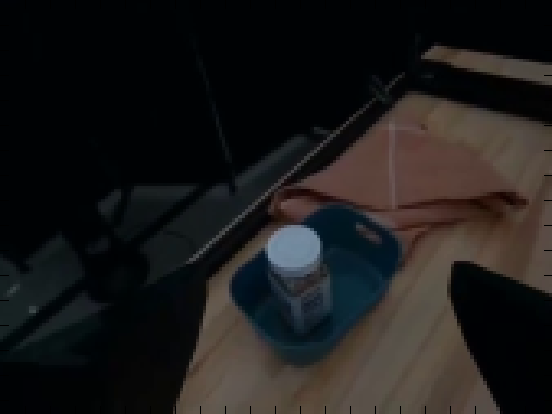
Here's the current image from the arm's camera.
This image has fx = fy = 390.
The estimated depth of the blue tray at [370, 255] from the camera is 406 mm.
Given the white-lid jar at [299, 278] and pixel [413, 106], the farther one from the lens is pixel [413, 106].
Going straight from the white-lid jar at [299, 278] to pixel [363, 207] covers 184 mm.
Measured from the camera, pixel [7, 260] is 1764 mm away.
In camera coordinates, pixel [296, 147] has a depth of 2063 mm.
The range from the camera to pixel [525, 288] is 86 mm.
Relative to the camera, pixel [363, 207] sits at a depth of 462 mm.
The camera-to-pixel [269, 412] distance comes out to 331 mm.
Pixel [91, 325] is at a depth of 69 mm.
